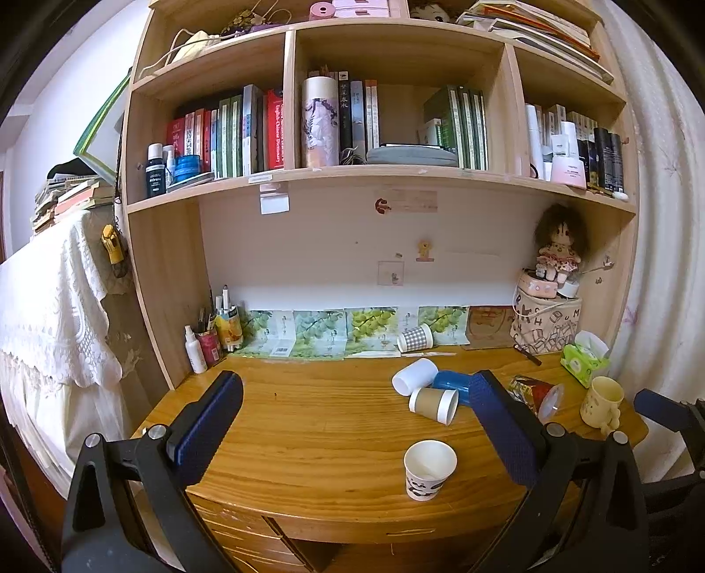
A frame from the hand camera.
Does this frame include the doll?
yes
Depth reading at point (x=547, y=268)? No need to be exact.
~0.62 metres
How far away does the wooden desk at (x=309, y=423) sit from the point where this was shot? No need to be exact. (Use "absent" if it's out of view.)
~0.49 metres
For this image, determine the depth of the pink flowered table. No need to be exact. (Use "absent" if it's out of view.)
absent
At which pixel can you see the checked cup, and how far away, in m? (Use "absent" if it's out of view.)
(x=415, y=338), 0.70 metres
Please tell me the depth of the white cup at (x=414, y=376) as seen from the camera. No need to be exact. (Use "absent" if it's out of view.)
~0.54 metres
